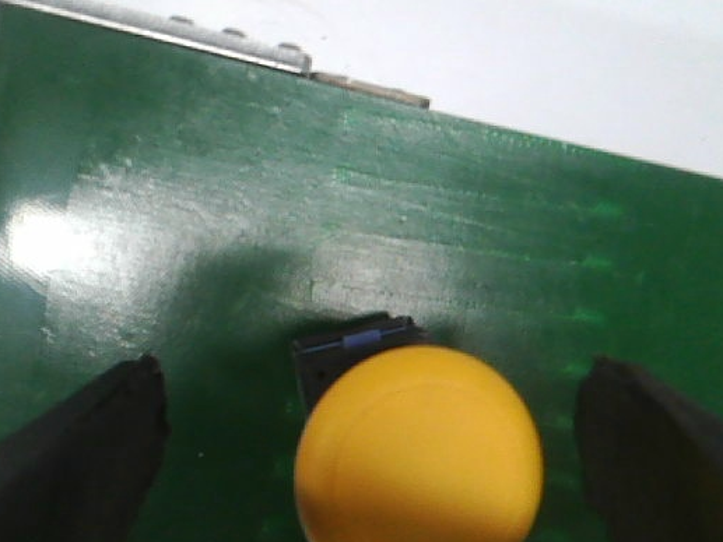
Question: Depth comparison between point [246, 161] and point [92, 465]: which is farther?
Options: point [92, 465] | point [246, 161]
Answer: point [246, 161]

Question: Which sits closer to the camera, point [508, 352] or point [105, 524], in this frame?
Options: point [508, 352] | point [105, 524]
Answer: point [105, 524]

Question: What is the distance between the camera and point [553, 412]?
Options: 285 millimetres | 183 millimetres
Answer: 183 millimetres

Question: Tell me the distance from the camera to point [237, 370].
Options: 41 millimetres | 172 millimetres | 20 millimetres | 84 millimetres
Answer: 172 millimetres

Question: Under 380 millimetres from the camera, point [46, 159]?
Options: No | Yes
Answer: Yes

Question: If I drew a straight line from point [46, 159] to point [237, 370], how long would it be?
Options: 17 millimetres | 8 millimetres | 68 millimetres | 34 millimetres
Answer: 68 millimetres

